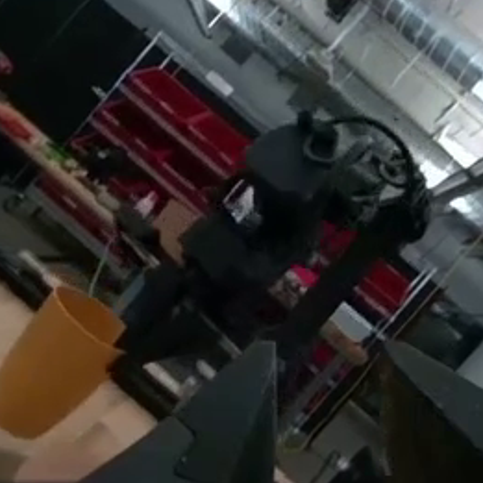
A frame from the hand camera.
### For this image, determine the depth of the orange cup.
0.432 meters

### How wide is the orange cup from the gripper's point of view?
0.065 meters

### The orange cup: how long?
0.118 meters

